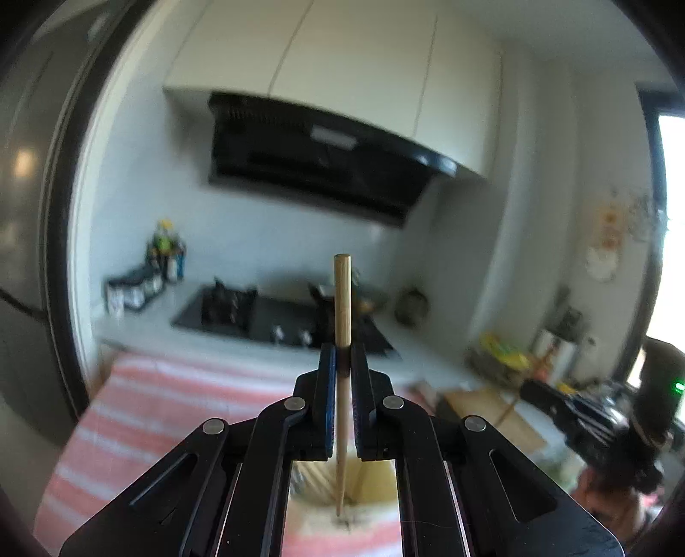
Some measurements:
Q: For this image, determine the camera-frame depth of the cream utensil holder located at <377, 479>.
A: Approximately 33 cm.
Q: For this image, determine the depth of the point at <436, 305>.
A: Approximately 114 cm.
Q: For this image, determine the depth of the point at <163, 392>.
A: Approximately 47 cm.
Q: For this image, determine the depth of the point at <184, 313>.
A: Approximately 76 cm.
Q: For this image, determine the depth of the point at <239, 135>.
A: Approximately 81 cm.
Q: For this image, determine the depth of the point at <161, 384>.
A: Approximately 49 cm.
